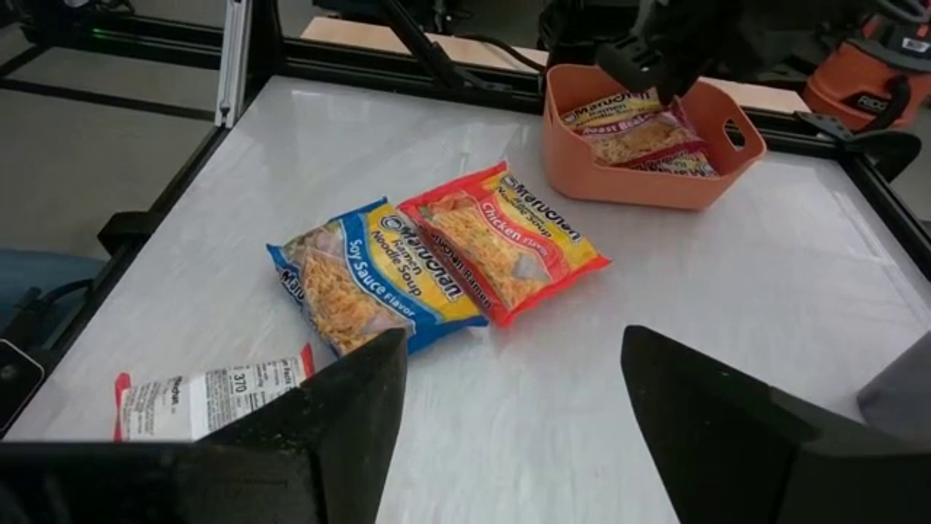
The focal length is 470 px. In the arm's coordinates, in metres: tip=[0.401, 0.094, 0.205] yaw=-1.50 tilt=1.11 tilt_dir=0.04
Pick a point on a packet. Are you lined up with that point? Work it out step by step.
Packet: pixel (512, 246)
Going straight down, the gripper lands: below the picture
Gap right in the picture ≈ 0.037 m
Gap up in the picture ≈ 0.205 m
Picture right, in the arm's axes = (cos(yaw), sin(yaw)) = (cos(-1.50), sin(-1.50)) = (0.071, -0.997)
Picture up, in the arm's axes = (-sin(yaw), cos(yaw)) = (0.997, 0.071)
Move = gap right × picture right + gap up × picture up = 0.037 × (0.071, -0.997) + 0.205 × (0.997, 0.071) = (0.207, -0.022) m
New position = tip + move = (0.401, 0.094) + (0.207, -0.022) = (0.608, 0.072) m
Length of the move = √(0.207² + (-0.022)²) = 0.208 m
Lined up (within 0.02 m)? 0.208 ≥ 0.02, so no
